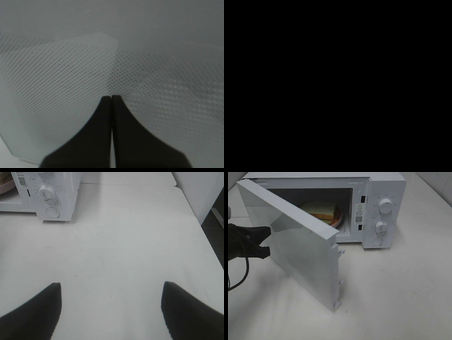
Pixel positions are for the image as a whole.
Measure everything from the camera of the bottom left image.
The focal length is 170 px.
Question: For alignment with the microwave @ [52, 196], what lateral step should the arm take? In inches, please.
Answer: Left: 5.4 inches

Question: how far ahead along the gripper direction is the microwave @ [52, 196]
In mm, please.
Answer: 351 millimeters

